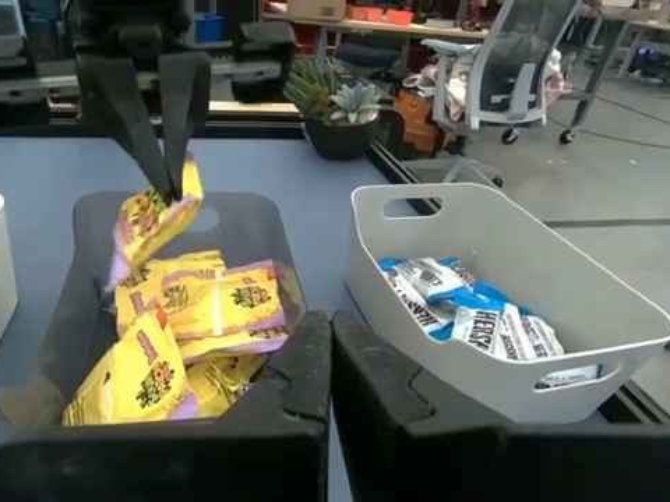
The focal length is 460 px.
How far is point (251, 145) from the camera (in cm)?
62.1
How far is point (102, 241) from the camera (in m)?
0.319
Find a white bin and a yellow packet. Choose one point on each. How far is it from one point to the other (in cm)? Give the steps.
White bin: pixel (613, 328), depth ≈ 28.8 cm
Yellow packet: pixel (219, 377), depth ≈ 24.8 cm
Offset in the image plane ≈ 24.6 cm
Depth offset = 28.8 - 24.8 = 4.0 cm
Total distance = √(offset in the image plane² + depth offset²) = √(24.6² + 4.0²) = 24.9 cm
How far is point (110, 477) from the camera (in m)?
0.037
